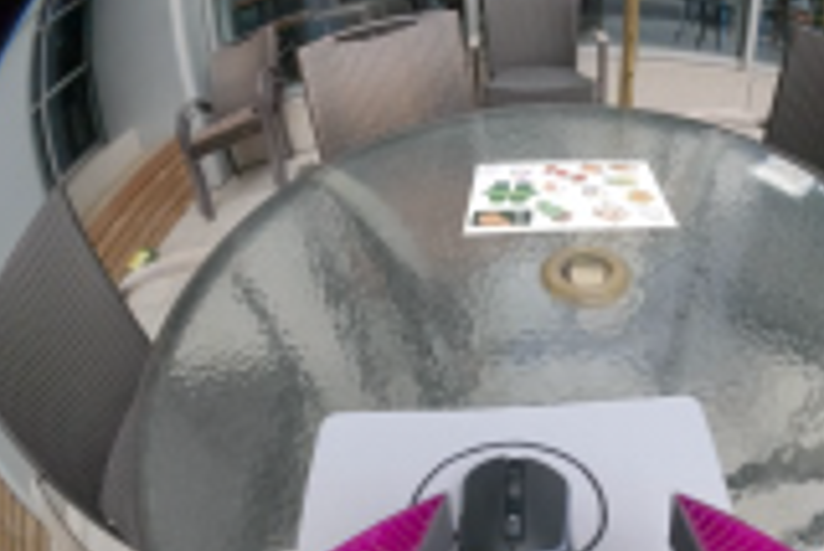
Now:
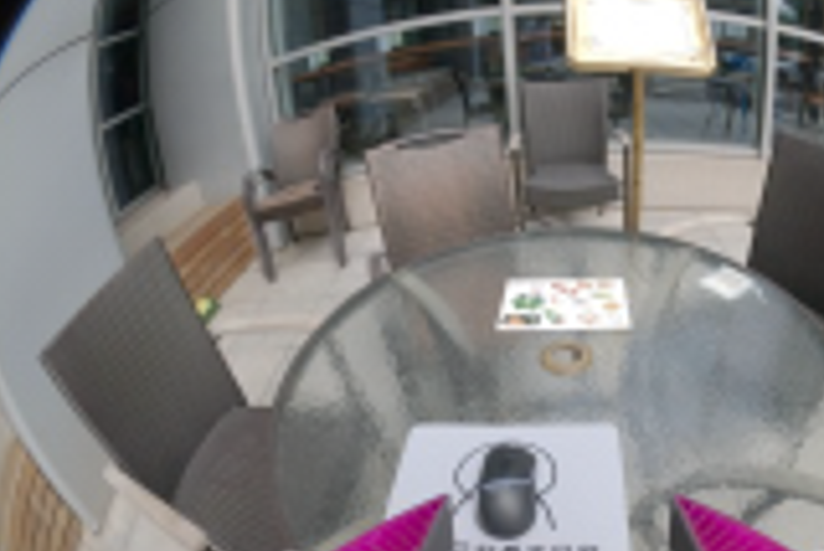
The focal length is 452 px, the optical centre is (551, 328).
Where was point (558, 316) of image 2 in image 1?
[560, 211]
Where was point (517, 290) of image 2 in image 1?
[493, 178]
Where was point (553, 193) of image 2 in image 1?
[518, 95]
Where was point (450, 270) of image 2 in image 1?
[393, 159]
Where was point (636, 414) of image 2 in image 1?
[722, 371]
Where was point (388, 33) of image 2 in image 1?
out of view
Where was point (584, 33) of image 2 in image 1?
out of view
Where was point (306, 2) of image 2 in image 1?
out of view
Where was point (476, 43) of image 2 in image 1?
out of view
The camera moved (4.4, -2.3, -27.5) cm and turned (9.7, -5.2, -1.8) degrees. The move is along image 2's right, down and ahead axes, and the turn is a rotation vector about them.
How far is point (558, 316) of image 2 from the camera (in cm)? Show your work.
In image 1: (560, 211)
Lens distortion: small
Corrected for the turn = (560, 211) rotated by (-9.7, 5.2, 1.8) degrees = (603, 290)
Shift in x = 603 − 558 = 45 px
Pixels from centre = 603 − 551 = 52 px
Depth = (focal length × move right − pixels from centre × move ahead) ÷ shift = (452 × 4.4 − 52 × (-27.5)) ÷ 45 = (1988.8 − (-1430)) ÷ 45 = 3418.8 ÷ 45 = 76.0 cm
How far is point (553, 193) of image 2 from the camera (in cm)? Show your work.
In image 1: (518, 95)
Lens distortion: too large to triangulate
Depth ≈ 227.8 cm
